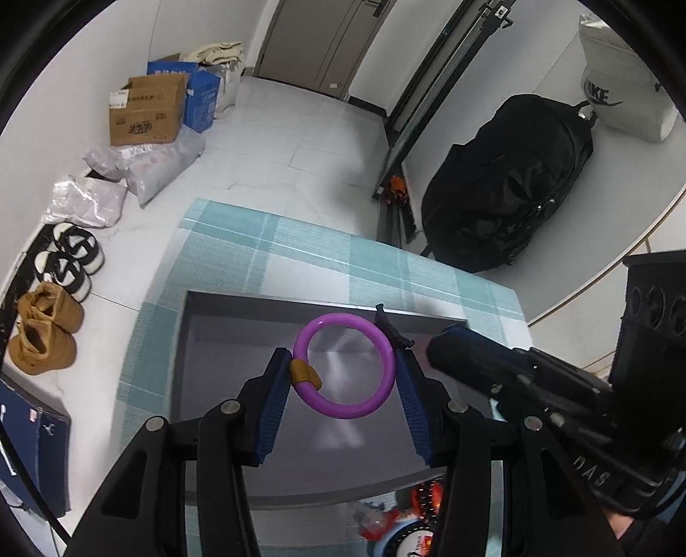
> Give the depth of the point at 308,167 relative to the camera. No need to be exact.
Approximately 41 inches.
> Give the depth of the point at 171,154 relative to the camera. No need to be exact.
Approximately 26 inches.
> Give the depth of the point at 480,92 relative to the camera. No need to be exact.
Approximately 27 inches.
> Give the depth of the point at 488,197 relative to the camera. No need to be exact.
Approximately 16 inches.
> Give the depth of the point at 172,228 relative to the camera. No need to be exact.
Approximately 25 inches.
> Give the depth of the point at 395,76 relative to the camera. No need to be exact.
Approximately 63 inches.
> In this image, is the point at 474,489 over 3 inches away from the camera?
No.
